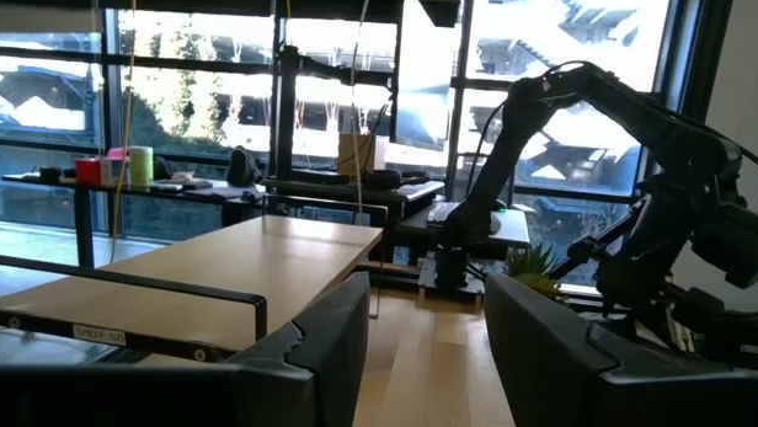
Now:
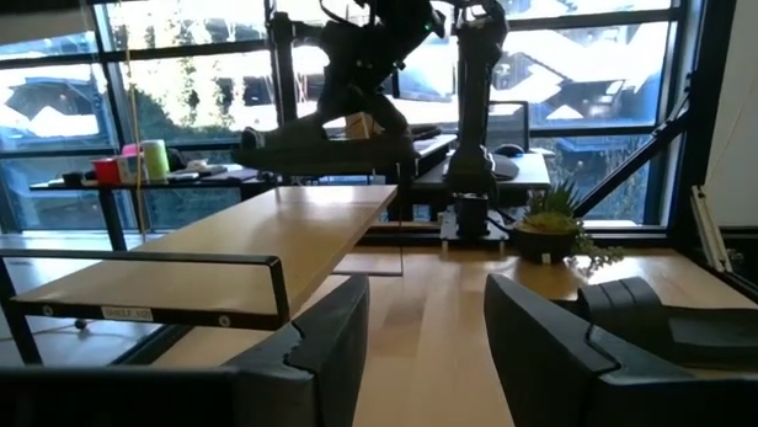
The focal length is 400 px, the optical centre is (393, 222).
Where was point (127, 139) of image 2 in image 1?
[114, 141]
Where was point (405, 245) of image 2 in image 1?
[383, 287]
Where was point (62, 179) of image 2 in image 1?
[38, 172]
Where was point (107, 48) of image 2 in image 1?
[111, 51]
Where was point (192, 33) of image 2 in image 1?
[198, 48]
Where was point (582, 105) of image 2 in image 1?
[566, 167]
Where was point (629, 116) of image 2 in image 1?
[608, 184]
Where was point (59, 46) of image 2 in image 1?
[61, 41]
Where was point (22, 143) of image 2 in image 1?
[1, 129]
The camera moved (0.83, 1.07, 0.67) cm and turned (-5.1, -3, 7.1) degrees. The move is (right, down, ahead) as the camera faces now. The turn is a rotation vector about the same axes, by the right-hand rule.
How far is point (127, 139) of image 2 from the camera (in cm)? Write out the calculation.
Same point in image 1: (114, 141)
Lens distortion: small
With the camera's turn undone = (114, 141) rotated by (5.1, 3, -7.1) degrees = (130, 140)
Disparity in x = 130 - 127 = 3 px, too small to triangulate
Depth by eye ≈ 317.1 cm
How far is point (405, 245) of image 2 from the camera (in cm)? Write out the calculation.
Same point in image 1: (383, 287)
Lens distortion: small
With the camera's turn undone = (383, 287) rotated by (5.1, 3, -7.1) degrees = (410, 250)
Disparity in x = 410 - 405 = 5 px, too small to triangulate
Depth by eye ≈ 79.5 cm
